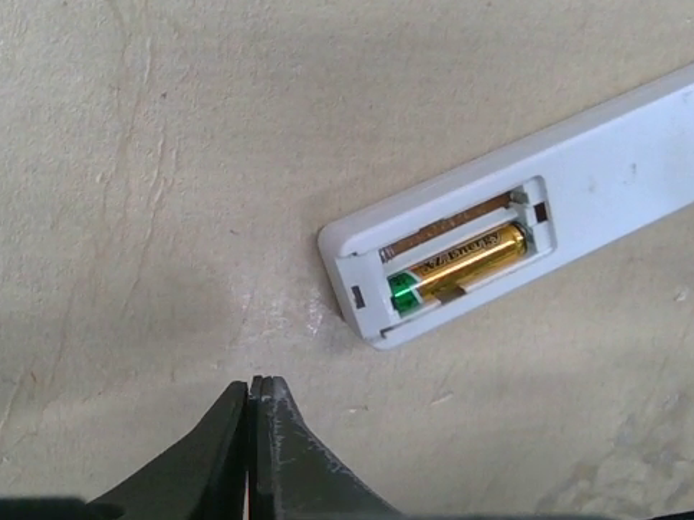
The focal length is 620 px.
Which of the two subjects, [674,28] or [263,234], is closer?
[263,234]

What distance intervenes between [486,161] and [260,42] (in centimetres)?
7.0

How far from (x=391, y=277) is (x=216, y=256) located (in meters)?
0.049

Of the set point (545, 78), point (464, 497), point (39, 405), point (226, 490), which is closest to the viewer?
point (226, 490)

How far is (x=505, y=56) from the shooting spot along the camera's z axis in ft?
0.607

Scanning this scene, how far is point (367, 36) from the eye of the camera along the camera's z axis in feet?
0.555

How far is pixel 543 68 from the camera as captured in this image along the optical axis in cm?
19.0

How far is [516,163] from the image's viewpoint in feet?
0.559

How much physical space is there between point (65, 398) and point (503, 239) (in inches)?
5.15

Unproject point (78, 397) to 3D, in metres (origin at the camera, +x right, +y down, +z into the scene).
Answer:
(-0.075, 0.038, 0.165)

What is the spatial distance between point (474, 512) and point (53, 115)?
191mm

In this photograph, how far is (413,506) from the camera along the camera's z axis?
21.5 centimetres

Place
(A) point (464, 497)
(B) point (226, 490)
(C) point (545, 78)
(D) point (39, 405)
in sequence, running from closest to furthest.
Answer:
(B) point (226, 490) → (D) point (39, 405) → (C) point (545, 78) → (A) point (464, 497)

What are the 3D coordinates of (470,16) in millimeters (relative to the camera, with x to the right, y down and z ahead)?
(34, -68, 178)

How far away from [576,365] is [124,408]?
154mm

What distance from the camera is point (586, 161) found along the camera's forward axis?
0.178m

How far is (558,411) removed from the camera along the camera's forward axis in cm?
22.7

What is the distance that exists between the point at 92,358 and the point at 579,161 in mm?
145

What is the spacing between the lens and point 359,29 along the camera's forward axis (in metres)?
0.168

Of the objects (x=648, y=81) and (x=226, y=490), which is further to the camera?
(x=648, y=81)

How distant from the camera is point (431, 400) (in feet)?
0.677

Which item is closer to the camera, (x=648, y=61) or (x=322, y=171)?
(x=322, y=171)

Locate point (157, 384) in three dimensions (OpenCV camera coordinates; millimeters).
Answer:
(-55, 36, 172)
